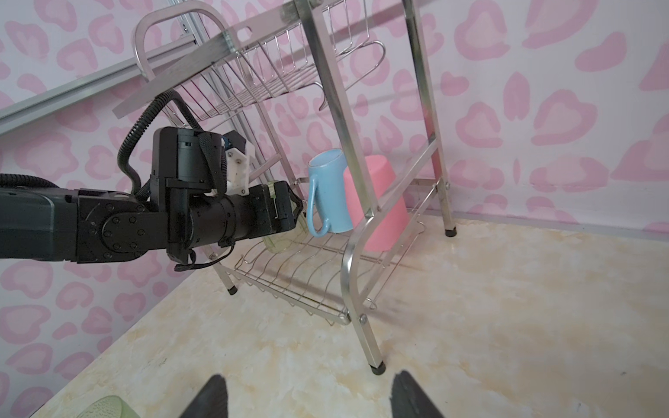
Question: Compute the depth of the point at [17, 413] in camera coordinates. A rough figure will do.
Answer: about 47 centimetres

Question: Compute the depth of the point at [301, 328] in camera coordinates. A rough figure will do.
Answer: about 40 centimetres

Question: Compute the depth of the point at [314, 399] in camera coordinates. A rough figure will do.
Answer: about 32 centimetres

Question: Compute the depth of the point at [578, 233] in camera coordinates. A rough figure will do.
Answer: about 39 centimetres

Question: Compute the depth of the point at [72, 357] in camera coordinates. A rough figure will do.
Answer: about 53 centimetres

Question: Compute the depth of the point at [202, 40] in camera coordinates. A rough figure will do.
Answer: about 65 centimetres

